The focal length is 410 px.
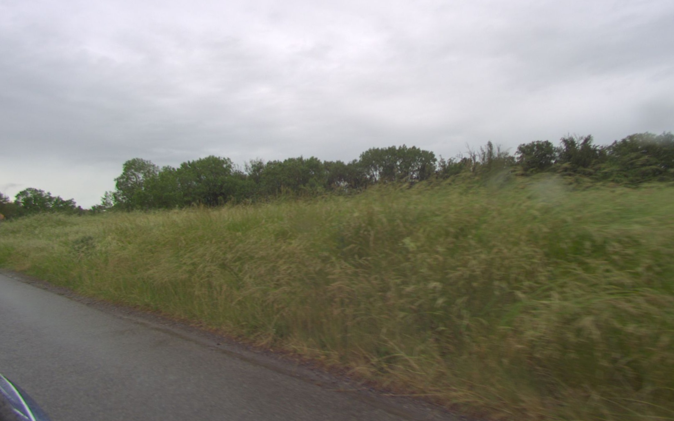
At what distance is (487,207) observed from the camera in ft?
16.2

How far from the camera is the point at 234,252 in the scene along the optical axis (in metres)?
6.95

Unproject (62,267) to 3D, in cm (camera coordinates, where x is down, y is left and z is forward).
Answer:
(127, 636, 965)

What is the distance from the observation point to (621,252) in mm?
3353

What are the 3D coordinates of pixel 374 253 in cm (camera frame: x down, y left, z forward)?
(54, -49, 532)

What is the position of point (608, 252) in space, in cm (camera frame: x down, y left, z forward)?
(37, -243, 359)

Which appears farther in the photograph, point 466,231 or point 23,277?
point 23,277

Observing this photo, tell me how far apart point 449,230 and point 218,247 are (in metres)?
3.94

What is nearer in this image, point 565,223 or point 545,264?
point 545,264

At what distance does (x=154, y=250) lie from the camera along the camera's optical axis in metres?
7.80

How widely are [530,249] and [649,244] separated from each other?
3.05ft

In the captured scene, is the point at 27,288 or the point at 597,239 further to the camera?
the point at 27,288

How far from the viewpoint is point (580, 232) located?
12.6 ft

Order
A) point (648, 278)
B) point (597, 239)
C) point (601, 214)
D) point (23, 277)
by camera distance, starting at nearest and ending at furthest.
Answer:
point (648, 278) < point (597, 239) < point (601, 214) < point (23, 277)

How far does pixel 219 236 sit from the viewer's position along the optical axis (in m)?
7.93

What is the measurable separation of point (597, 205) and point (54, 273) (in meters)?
11.5

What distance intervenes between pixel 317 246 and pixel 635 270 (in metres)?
4.12

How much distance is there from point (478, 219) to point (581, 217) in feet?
3.51

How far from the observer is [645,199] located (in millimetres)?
4328

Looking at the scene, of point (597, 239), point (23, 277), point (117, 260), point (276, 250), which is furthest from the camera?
point (23, 277)

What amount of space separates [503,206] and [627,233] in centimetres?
146

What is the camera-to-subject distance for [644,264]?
11.1 feet

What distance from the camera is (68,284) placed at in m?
9.04
